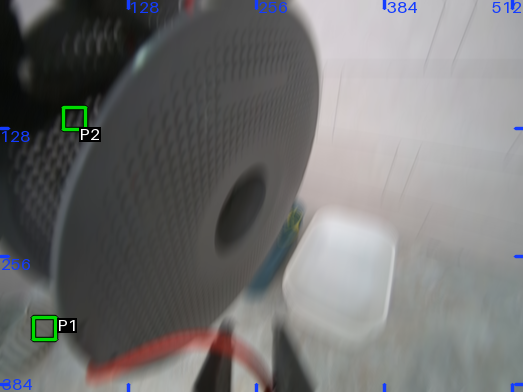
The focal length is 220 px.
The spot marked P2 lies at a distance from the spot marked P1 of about 45.9 cm.
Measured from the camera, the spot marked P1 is 34.8 cm away.
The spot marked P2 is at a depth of 9.2 cm.
